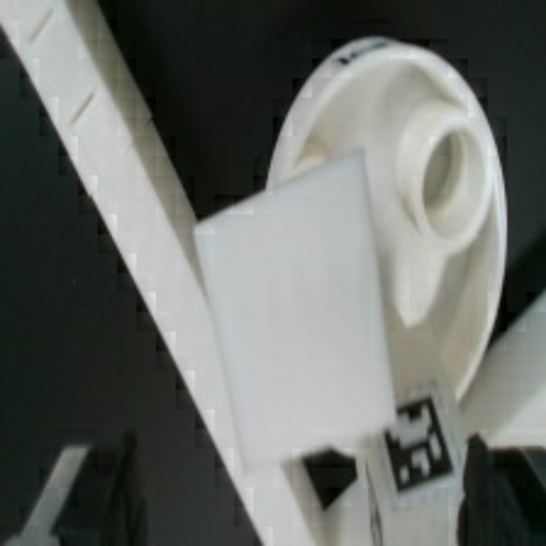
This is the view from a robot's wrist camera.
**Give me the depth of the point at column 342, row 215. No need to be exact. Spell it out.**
Seven centimetres

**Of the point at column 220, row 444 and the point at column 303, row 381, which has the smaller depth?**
The point at column 303, row 381

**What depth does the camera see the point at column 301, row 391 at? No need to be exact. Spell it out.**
Eight centimetres

